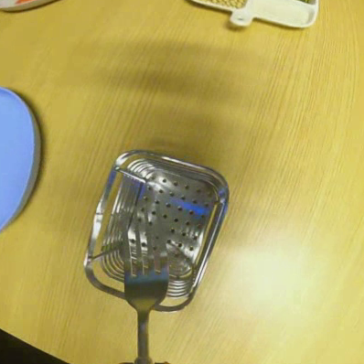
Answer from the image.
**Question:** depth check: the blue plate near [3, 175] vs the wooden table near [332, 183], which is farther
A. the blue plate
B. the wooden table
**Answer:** A

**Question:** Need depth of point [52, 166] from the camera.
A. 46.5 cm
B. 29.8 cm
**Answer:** B

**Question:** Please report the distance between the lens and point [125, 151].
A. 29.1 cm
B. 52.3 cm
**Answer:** A

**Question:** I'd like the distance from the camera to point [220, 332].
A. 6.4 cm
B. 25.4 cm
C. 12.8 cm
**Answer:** B

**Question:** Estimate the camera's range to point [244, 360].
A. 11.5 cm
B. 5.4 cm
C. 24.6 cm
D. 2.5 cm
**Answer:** C

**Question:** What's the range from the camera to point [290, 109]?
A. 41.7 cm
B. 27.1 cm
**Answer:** B

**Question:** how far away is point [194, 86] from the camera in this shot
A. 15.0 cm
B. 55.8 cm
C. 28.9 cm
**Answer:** C

